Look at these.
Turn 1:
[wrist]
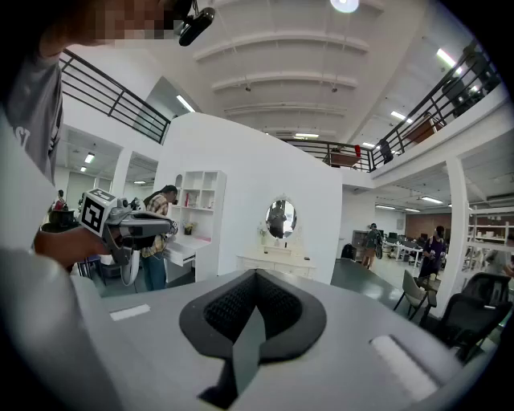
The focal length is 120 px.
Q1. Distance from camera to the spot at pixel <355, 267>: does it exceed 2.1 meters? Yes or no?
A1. Yes.

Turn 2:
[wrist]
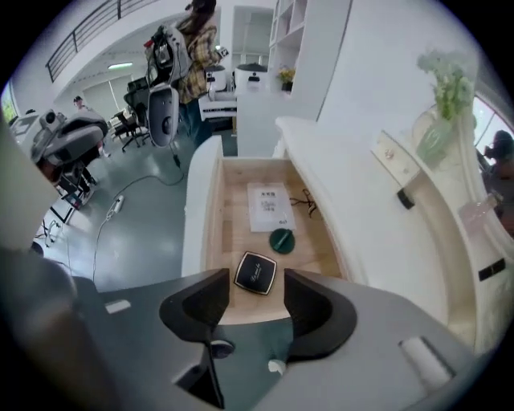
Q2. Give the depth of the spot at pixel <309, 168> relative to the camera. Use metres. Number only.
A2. 0.20

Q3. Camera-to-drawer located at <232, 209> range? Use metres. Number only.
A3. 0.28

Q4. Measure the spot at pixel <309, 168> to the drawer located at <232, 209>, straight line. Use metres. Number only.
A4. 0.18

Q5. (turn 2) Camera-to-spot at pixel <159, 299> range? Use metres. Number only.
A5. 0.04

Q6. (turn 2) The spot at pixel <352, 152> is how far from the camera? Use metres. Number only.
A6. 0.26

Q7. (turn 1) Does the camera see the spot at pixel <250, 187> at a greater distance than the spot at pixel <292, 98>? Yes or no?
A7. No.

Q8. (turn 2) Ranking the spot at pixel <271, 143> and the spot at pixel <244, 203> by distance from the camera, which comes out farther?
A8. spot at pixel <271, 143>

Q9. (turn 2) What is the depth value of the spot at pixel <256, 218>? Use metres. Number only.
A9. 0.27

